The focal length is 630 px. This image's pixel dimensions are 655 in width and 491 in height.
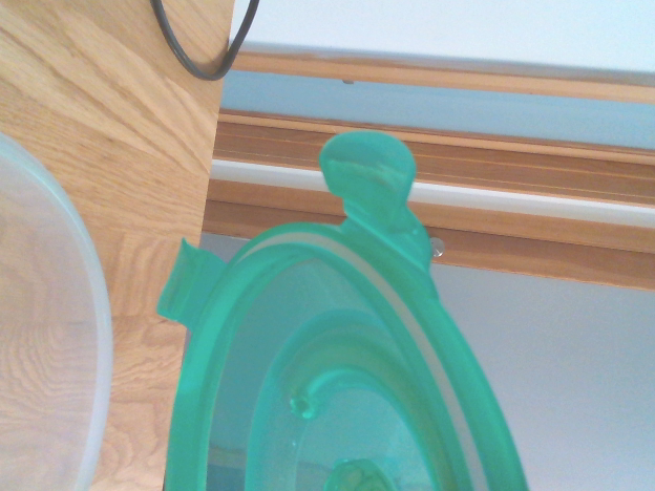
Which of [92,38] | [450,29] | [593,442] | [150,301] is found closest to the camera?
[92,38]

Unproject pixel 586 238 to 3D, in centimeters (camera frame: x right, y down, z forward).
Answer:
(78.0, -2.1, 193.2)

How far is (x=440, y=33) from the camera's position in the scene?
781mm

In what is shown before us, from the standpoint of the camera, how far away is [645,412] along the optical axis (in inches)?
73.50

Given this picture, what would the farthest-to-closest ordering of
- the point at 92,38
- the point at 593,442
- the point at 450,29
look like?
the point at 593,442
the point at 450,29
the point at 92,38

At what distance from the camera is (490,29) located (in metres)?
0.77

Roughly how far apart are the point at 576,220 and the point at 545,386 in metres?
0.51

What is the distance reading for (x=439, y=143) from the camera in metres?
1.70

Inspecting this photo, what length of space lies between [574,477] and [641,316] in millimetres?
516

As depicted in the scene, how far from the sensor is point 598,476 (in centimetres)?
182.9

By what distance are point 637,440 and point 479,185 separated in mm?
872

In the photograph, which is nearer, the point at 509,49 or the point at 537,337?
the point at 509,49

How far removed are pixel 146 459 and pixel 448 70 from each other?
1.999 ft

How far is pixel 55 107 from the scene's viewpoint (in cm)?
30.0

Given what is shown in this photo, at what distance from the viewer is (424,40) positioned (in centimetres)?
79.7

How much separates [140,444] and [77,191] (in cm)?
20.1

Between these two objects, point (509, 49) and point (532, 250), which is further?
point (532, 250)

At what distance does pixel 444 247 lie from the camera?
195.5 cm

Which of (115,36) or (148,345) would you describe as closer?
(115,36)

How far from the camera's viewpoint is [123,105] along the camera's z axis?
0.35 m

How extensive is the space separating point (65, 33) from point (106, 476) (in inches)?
10.56

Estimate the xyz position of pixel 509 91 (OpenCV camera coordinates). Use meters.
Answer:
(0.246, -0.208, 0.862)

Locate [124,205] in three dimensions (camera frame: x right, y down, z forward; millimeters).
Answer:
(-118, -24, 371)
